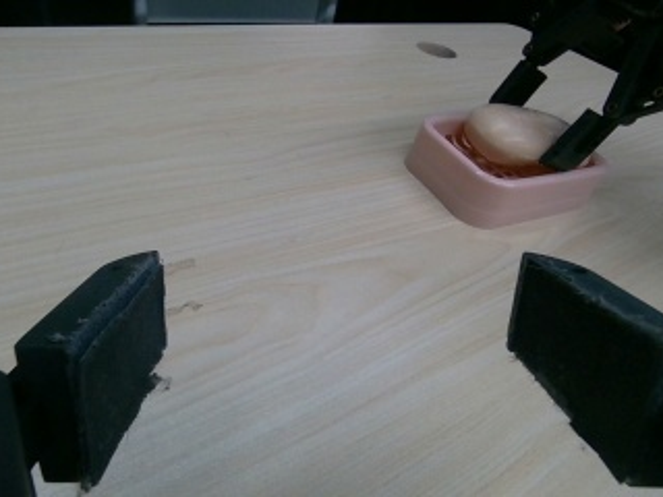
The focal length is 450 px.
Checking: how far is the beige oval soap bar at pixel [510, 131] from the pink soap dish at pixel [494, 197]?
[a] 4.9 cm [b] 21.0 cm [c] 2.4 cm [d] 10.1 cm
a
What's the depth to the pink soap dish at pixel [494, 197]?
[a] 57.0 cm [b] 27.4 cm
b
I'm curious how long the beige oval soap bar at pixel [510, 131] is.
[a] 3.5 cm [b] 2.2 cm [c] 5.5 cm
c
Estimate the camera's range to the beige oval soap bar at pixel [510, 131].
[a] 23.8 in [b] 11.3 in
b
